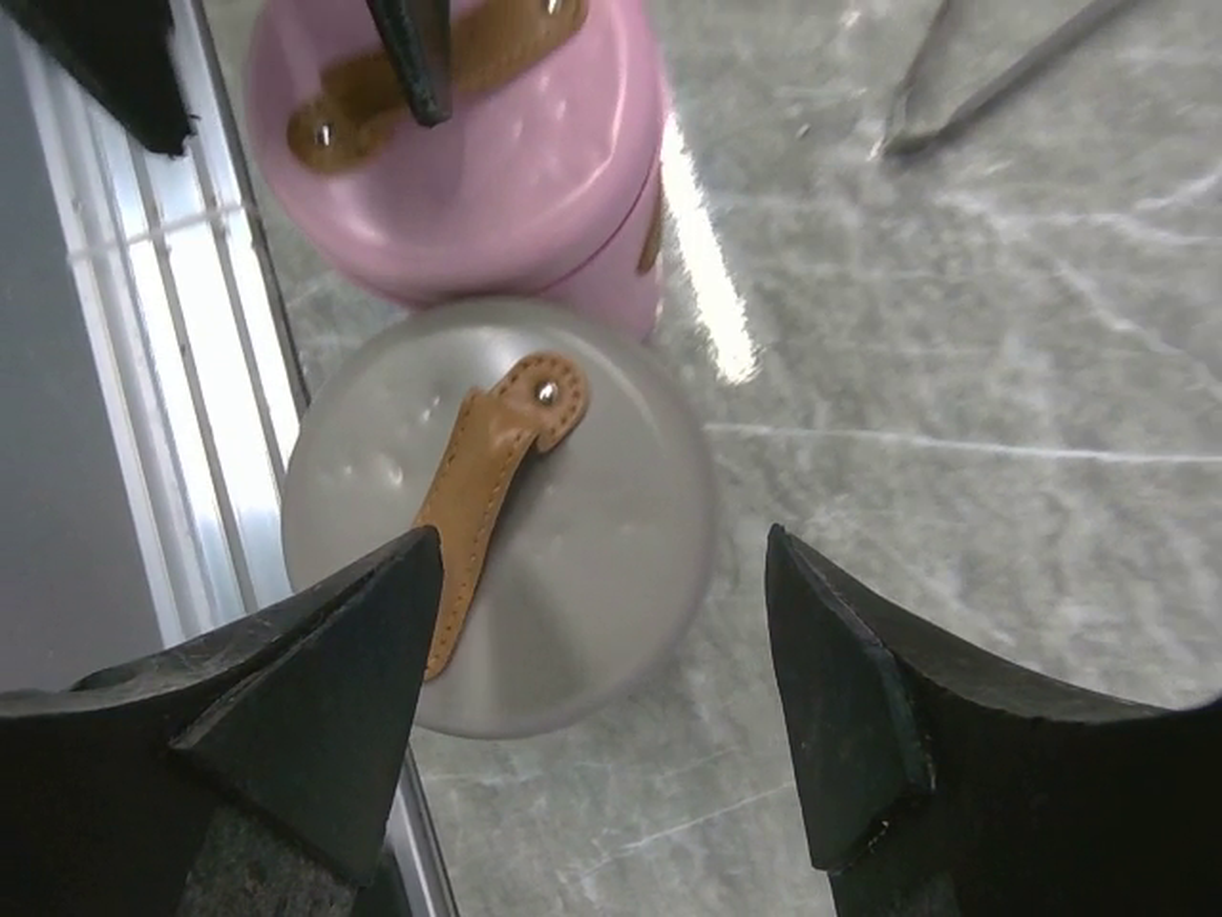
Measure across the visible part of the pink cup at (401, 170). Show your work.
Actual size ≈ 9.8 cm
Edge pixels: (262, 170), (657, 170)
Apparent size = 657 - 262 = 395 px
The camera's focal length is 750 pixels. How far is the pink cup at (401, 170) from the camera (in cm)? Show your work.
Depth = focal length · actual size / apparent size = 750 · 9.8 / 395 = 18.6 cm
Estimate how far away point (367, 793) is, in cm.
11.0
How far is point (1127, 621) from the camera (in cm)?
31.9
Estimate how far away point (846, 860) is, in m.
0.093
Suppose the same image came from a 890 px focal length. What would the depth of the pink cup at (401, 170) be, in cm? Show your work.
Depth = focal length · actual size / apparent size = 890 · 9.8 / 395 = 22.1 cm
